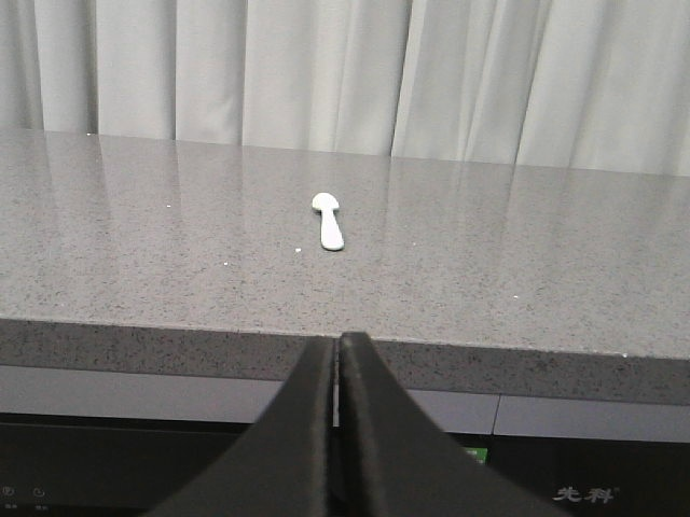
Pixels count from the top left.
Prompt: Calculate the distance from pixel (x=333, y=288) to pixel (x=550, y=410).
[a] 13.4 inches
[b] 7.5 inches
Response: b

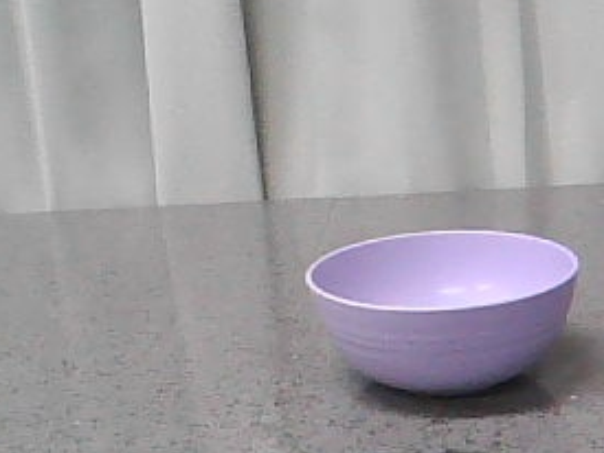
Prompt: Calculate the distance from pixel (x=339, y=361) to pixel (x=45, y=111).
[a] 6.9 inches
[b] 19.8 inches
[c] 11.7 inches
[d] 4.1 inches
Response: b

